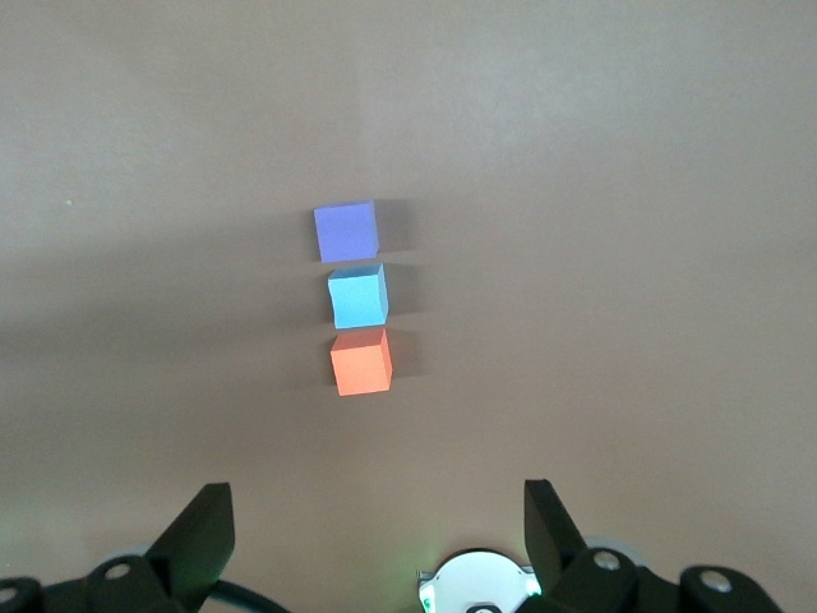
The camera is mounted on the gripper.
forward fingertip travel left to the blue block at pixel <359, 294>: 0.42 meters
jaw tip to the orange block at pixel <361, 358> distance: 0.43 meters
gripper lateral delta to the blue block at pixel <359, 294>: left: 0.05 meters
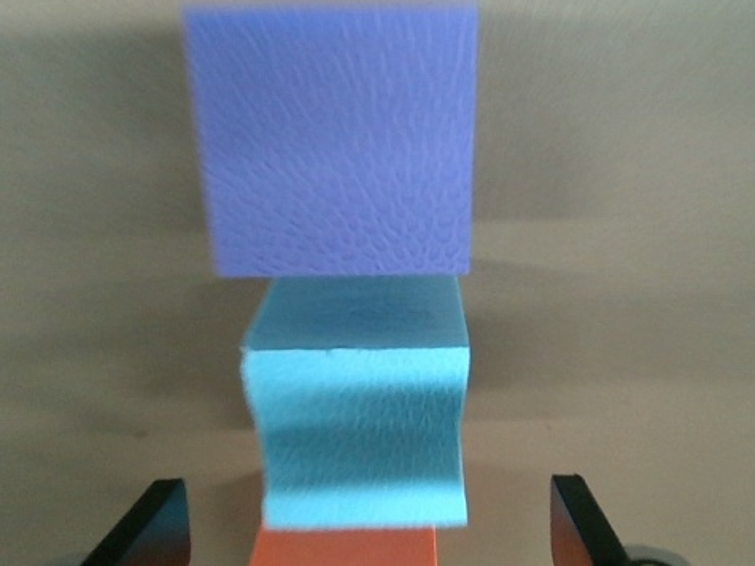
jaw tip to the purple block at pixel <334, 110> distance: 0.10 meters
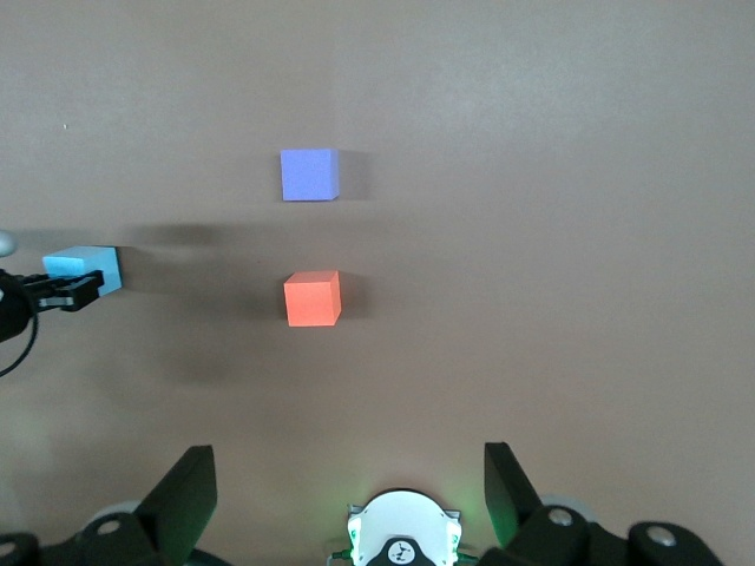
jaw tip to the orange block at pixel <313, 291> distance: 0.44 meters
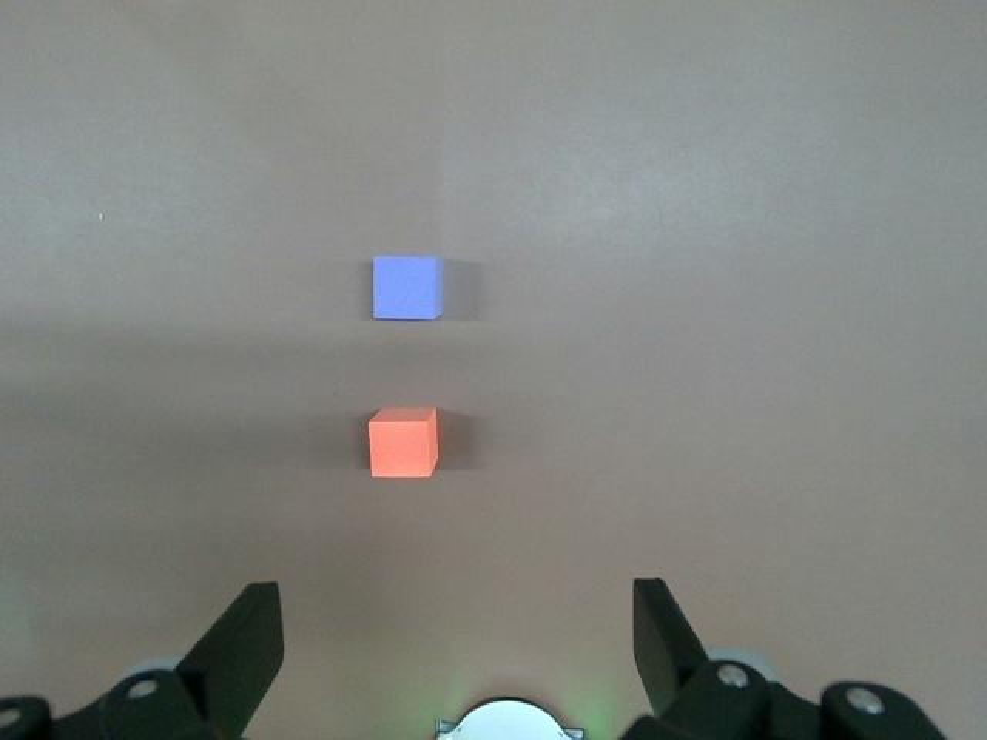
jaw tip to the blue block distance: 0.45 meters
